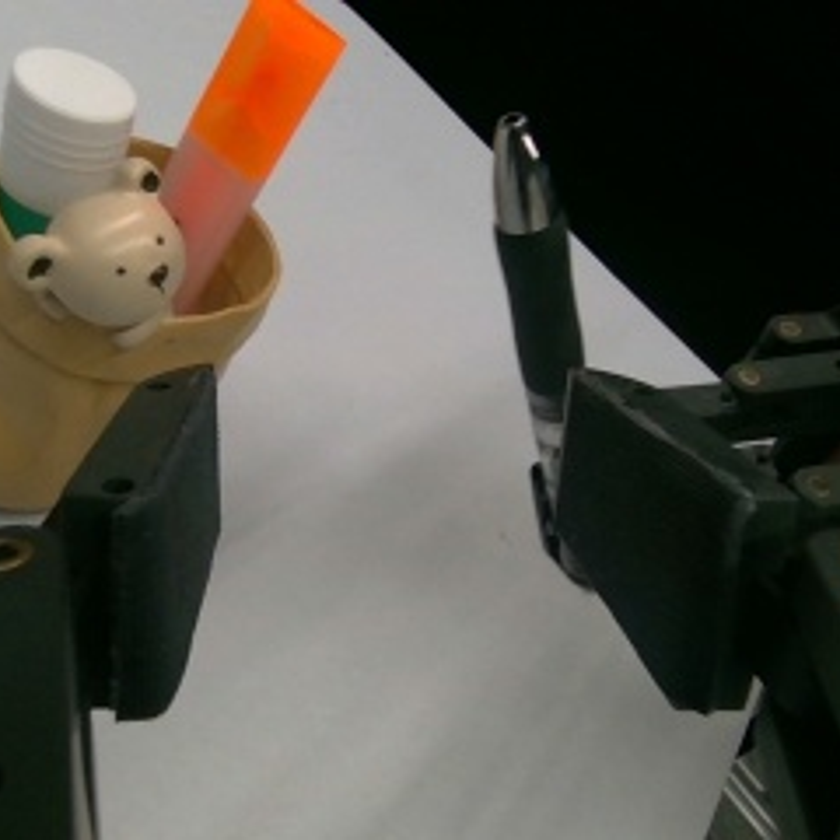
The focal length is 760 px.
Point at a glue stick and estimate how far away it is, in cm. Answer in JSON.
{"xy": [57, 124], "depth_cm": 15.1}
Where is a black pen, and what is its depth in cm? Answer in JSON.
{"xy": [537, 299], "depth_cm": 12.6}
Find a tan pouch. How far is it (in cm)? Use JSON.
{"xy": [57, 376], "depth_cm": 17.1}
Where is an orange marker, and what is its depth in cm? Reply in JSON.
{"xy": [246, 120], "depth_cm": 18.6}
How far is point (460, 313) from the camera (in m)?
0.390
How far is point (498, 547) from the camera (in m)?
0.299
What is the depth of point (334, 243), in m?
0.369
